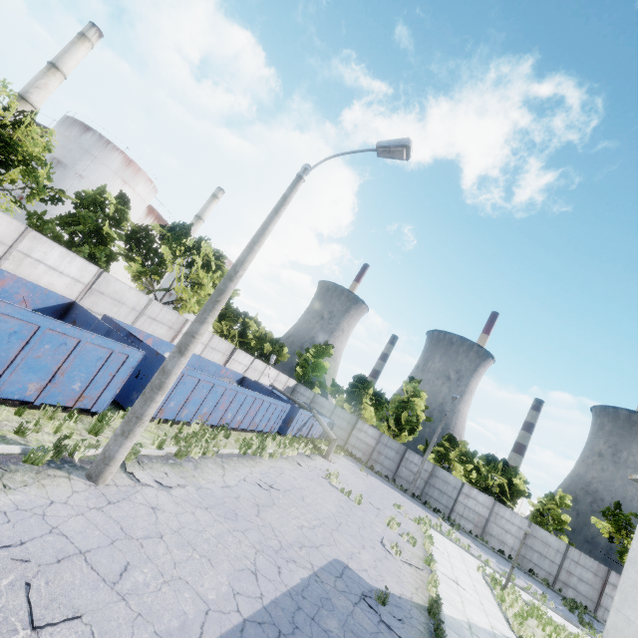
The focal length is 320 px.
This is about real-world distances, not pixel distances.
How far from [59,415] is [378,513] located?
51.9 feet

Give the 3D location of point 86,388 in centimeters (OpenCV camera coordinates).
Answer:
(-644, 192, 882)

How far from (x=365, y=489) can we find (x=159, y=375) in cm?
1889

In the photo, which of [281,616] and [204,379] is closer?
[281,616]

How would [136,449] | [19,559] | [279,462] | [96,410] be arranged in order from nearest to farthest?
[19,559], [136,449], [96,410], [279,462]

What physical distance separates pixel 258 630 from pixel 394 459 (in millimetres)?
30256

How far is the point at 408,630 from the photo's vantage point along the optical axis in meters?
8.14

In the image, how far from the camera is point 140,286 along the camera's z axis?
22.3 m

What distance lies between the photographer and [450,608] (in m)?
10.9

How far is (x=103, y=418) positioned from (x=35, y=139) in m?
12.4

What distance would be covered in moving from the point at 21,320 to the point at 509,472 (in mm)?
40969

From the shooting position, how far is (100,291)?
14.9 meters

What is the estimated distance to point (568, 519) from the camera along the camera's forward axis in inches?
1235

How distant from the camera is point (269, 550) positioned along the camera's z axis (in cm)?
802

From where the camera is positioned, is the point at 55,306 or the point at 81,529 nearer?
the point at 81,529

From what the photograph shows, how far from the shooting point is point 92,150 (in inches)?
1523

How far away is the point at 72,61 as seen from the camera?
34094 millimetres

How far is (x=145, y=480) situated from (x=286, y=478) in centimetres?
776

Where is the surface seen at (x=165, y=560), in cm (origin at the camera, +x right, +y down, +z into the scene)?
(-279, 440, 581)

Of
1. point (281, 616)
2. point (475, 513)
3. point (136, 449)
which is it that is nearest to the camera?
point (281, 616)

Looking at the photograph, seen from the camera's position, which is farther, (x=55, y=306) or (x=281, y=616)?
(x=55, y=306)

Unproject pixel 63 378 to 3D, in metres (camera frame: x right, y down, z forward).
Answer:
(-6.59, 1.53, 8.22)

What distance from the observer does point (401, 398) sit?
117 feet
